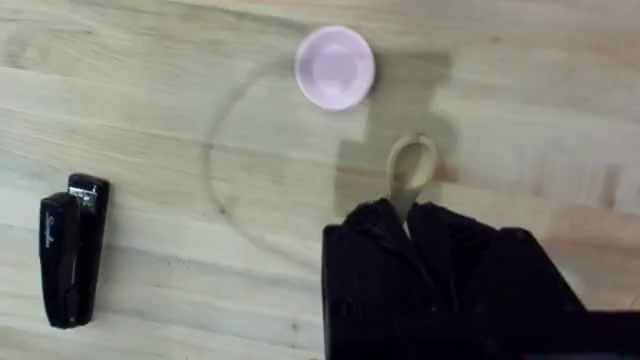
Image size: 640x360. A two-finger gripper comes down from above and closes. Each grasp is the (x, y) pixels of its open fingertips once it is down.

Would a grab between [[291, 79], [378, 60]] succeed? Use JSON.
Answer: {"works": true}

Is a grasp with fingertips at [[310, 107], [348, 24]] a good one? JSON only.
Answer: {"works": true}

